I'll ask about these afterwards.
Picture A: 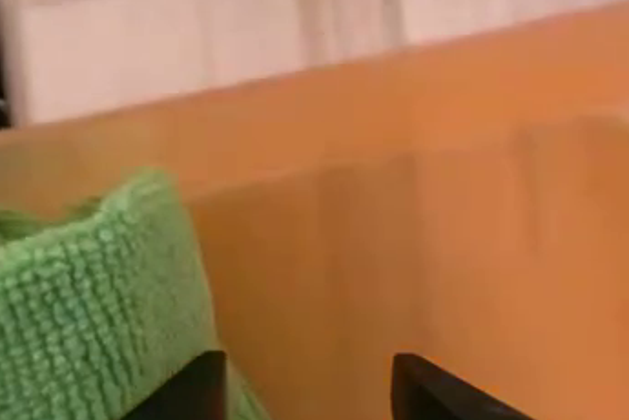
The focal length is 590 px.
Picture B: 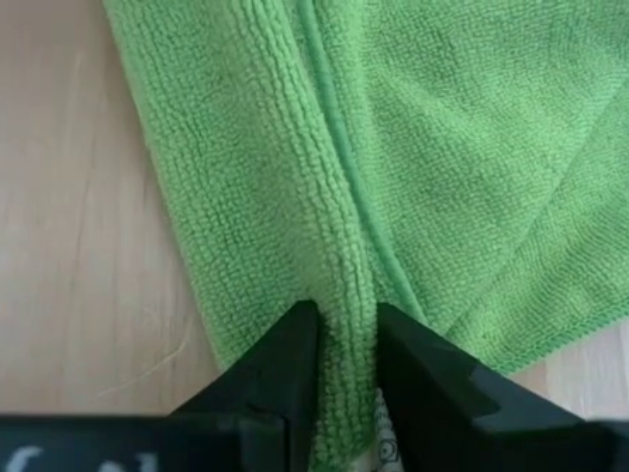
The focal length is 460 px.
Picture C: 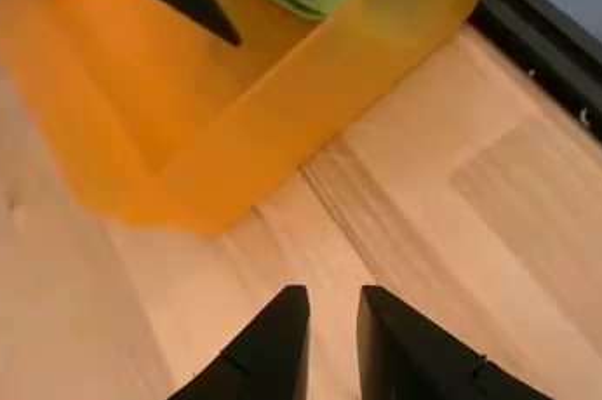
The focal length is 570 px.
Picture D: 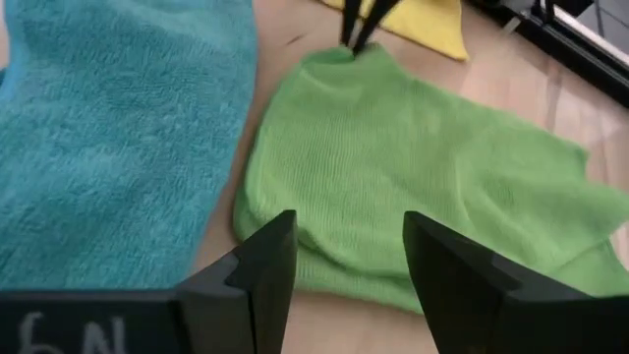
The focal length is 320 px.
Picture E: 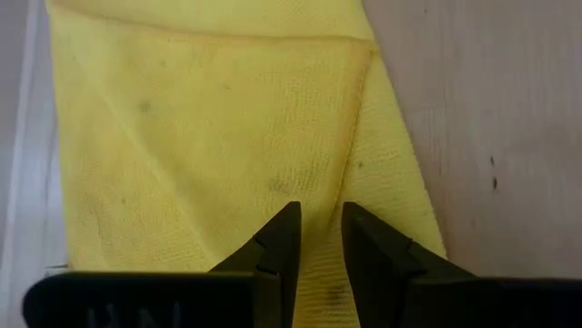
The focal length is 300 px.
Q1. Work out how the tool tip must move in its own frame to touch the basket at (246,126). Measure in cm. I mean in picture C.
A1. The basket at (246,126) is 2.4 cm to the left, 1.7 cm up and 10.6 cm forward.

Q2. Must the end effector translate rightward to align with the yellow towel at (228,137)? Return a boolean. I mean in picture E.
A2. False

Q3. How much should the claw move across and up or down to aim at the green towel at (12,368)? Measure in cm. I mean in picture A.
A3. 4.9 cm to the left and 1.2 cm up, roughly.

